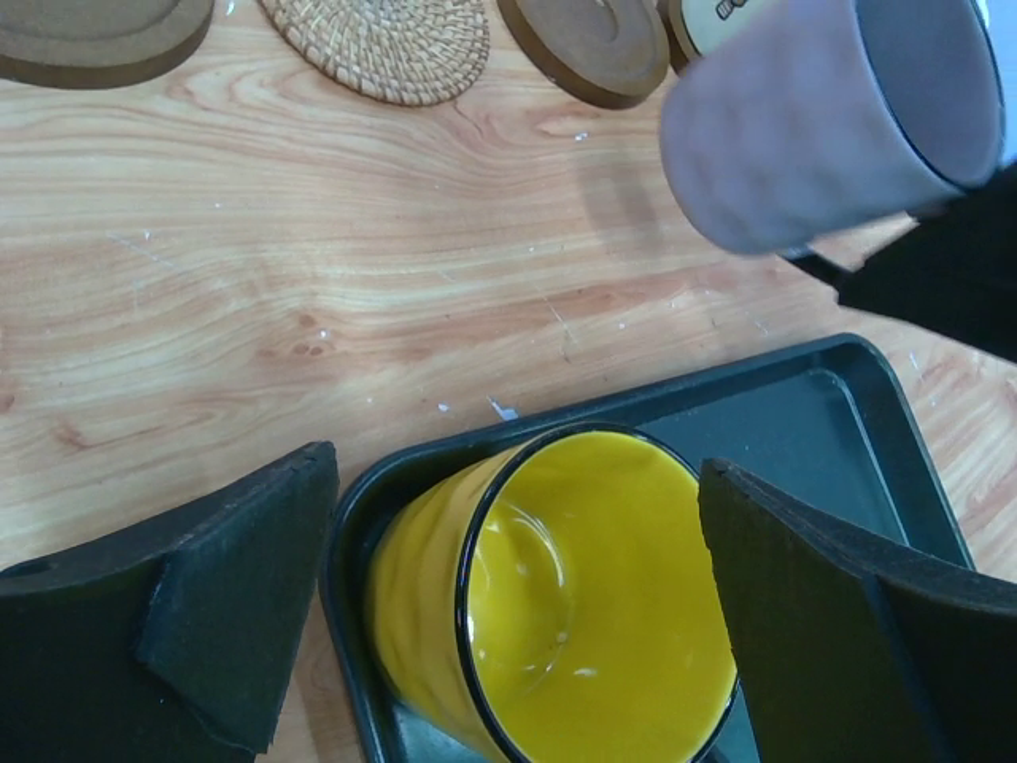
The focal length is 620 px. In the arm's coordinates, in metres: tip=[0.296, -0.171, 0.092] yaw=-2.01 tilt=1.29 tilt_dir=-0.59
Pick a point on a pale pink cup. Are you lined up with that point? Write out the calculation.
Pale pink cup: pixel (842, 115)
Where the gripper would land if it went straight down: (515, 464)
Gap right in the picture ≈ 0.078 m
Gap up in the picture ≈ 0.105 m
Picture right, in the arm's axes = (cos(yaw), sin(yaw)) = (cos(-2.01), sin(-2.01)) = (-0.425, -0.905)
Picture up, in the arm's axes = (-sin(yaw), cos(yaw)) = (0.905, -0.425)
Move = gap right × picture right + gap up × picture up = 0.078 × (-0.425, -0.905) + 0.105 × (0.905, -0.425) = (0.062, -0.115) m
Target = tip + move = (0.296, -0.171) + (0.062, -0.115) = (0.358, -0.286) m
Length of the move = √(0.062² + (-0.115)²) = 0.131 m
Lined up (within 0.02 m)? 0.131 ≥ 0.02, so no
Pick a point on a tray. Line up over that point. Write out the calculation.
Tray: pixel (814, 414)
Where the gripper would land if it went straight down: (515, 464)
Gap right in the picture ≈ 0.235 m
Gap up in the picture ≈ 0.083 m
Picture right, in the arm's axes = (cos(yaw), sin(yaw)) = (cos(-2.01), sin(-2.01)) = (-0.425, -0.905)
Picture up, in the arm's axes = (-sin(yaw), cos(yaw)) = (0.905, -0.425)
Move = gap right × picture right + gap up × picture up = 0.235 × (-0.425, -0.905) + 0.083 × (0.905, -0.425) = (-0.025, -0.248) m
Target = tip + move = (0.296, -0.171) + (-0.025, -0.248) = (0.271, -0.419) m
Length of the move = √((-0.025)² + (-0.248)²) = 0.249 m
Already lined up (within 0.02 m)? 0.249 ≥ 0.02, so no
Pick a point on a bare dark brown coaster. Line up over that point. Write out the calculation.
Bare dark brown coaster: pixel (601, 48)
Where the gripper would land if it went straight down: (515, 464)
Gap right in the picture ≈ 0.078 m
Gap up in the picture ≈ 0.254 m
Picture right, in the arm's axes = (cos(yaw), sin(yaw)) = (cos(-2.01), sin(-2.01)) = (-0.425, -0.905)
Picture up, in the arm's axes = (-sin(yaw), cos(yaw)) = (0.905, -0.425)
Move = gap right × picture right + gap up × picture up = 0.078 × (-0.425, -0.905) + 0.254 × (0.905, -0.425) = (0.197, -0.179) m
Target = tip + move = (0.296, -0.171) + (0.197, -0.179) = (0.493, -0.350) m
Length of the move = √(0.197² + (-0.179)²) = 0.266 m
Already lined up (within 0.02 m)? 0.266 ≥ 0.02, so no
